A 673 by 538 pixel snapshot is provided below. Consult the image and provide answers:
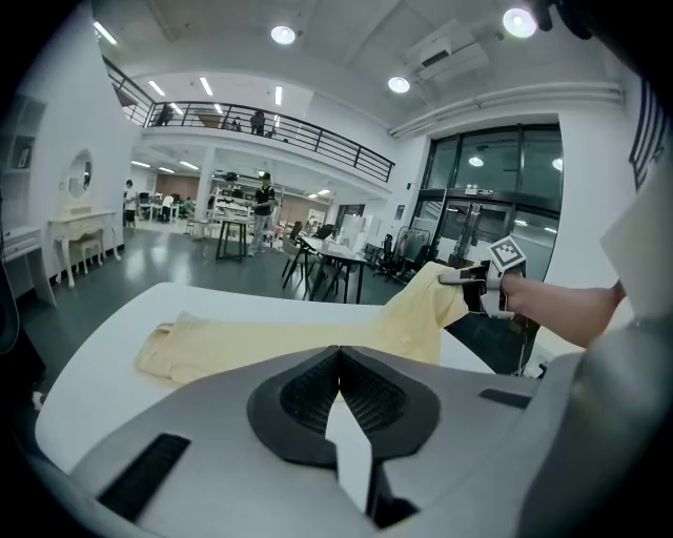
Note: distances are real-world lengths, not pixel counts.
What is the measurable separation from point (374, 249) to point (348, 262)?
353.8 centimetres

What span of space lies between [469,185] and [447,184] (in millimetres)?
717

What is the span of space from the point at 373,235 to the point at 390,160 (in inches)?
110.24

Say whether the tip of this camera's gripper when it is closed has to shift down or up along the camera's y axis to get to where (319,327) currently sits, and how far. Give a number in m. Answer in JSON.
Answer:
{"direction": "down", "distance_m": 0.129}

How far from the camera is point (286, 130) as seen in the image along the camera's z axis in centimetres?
348.6

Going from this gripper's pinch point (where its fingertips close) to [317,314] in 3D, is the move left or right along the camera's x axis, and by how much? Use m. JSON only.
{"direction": "left", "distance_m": 0.081}

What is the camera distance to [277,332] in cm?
40.1

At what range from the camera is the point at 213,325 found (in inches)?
13.39

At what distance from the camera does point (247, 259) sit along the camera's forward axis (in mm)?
2961

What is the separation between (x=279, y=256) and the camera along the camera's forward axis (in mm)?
3640

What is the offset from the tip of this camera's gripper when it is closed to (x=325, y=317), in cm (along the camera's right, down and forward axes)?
(-5.1, 12.0, 43.5)

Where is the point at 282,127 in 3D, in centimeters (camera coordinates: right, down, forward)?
(-157.1, -401.8, 350.7)

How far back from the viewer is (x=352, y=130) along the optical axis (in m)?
4.098

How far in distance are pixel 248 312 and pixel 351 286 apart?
278.8cm

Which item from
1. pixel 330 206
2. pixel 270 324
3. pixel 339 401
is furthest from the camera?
pixel 330 206

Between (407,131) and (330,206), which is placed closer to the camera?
(407,131)

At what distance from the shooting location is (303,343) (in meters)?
0.392

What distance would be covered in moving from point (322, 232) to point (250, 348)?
3707 millimetres

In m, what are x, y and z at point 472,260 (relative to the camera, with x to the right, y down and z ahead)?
(2.862, -0.182, 2.783)

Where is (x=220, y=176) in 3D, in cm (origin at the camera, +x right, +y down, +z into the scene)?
(-306.5, -242.9, 325.5)

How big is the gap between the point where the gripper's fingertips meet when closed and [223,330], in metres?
0.387

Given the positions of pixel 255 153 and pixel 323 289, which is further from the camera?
pixel 255 153

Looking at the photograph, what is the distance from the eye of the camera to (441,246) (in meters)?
3.520

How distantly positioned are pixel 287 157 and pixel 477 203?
4805 millimetres

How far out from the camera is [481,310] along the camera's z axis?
0.276 meters

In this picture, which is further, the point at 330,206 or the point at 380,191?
the point at 330,206

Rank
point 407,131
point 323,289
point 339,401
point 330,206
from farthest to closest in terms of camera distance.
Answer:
point 330,206 → point 407,131 → point 323,289 → point 339,401
